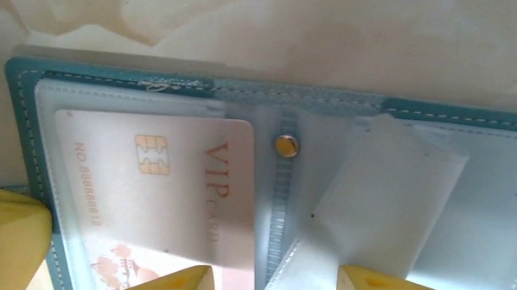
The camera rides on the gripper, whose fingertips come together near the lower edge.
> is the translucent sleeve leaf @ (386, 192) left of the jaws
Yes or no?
No
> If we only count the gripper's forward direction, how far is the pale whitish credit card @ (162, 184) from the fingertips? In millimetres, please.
I'd say 13 millimetres.
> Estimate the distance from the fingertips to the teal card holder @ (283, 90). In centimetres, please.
My estimate: 5.2 centimetres.
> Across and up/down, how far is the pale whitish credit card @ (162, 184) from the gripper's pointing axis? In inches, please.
Go 1.3 inches left and 0.9 inches up.
